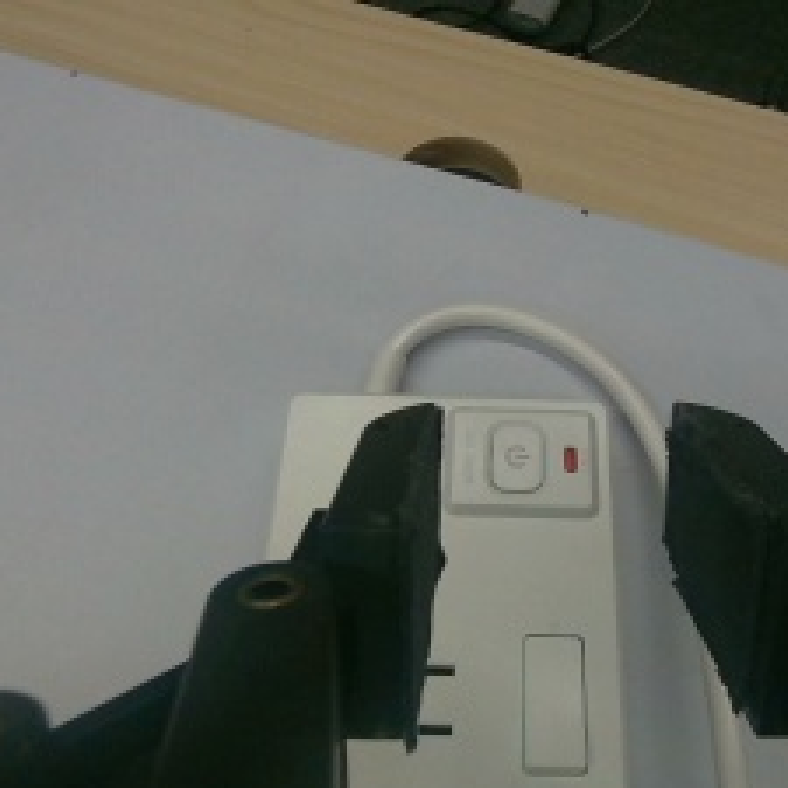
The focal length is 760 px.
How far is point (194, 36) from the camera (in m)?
0.326
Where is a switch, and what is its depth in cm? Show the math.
Position in the image: (520, 460)
Edges: (518, 422), (518, 492)
Size in the image = 492 - 422 = 70 px
Actual size ≈ 1.8 cm
Distance = focal length · actual size / size in the image = 760 · 1.8 / 70 = 19.5 cm
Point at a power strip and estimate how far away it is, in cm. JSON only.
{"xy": [520, 702], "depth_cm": 16.9}
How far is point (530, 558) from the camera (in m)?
0.183
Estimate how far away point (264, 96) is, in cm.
31.2
